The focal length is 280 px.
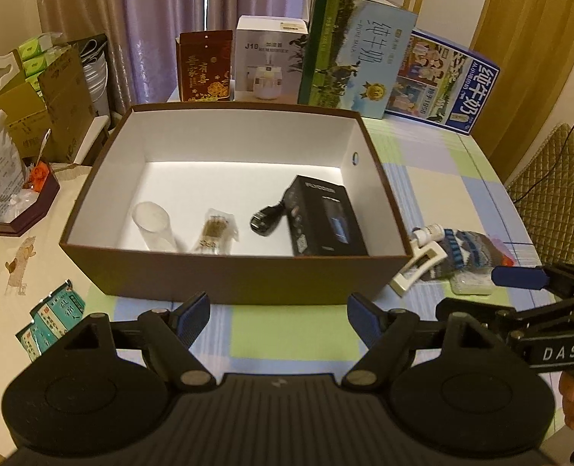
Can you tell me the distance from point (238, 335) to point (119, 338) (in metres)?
0.224

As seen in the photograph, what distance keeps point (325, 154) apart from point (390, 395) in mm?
421

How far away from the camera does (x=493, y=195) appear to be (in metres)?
0.498

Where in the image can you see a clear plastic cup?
(153,224)

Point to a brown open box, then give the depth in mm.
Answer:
[229, 280], 257 mm

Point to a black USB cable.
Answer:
[265, 221]

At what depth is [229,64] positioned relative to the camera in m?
0.481

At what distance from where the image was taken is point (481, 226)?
0.439 meters

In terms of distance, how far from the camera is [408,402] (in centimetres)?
4.9

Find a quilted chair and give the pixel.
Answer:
(553, 192)

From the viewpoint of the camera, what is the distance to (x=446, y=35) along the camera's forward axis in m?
0.592

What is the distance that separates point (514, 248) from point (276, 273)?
19.05 inches

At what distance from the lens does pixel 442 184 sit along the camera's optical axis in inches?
19.25

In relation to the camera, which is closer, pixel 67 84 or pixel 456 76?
pixel 456 76

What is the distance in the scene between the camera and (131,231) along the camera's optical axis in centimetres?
35.2

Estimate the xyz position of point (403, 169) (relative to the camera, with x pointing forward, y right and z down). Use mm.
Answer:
(497, 222, -120)

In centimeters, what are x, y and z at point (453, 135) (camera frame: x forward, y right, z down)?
(61.2, 43.4, -25.0)

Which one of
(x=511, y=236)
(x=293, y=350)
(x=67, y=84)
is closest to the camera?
(x=293, y=350)

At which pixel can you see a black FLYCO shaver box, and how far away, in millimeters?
[325,222], 325 millimeters

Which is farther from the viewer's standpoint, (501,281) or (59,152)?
(59,152)

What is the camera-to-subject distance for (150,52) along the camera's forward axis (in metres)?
1.137

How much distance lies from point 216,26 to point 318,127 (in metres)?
1.118
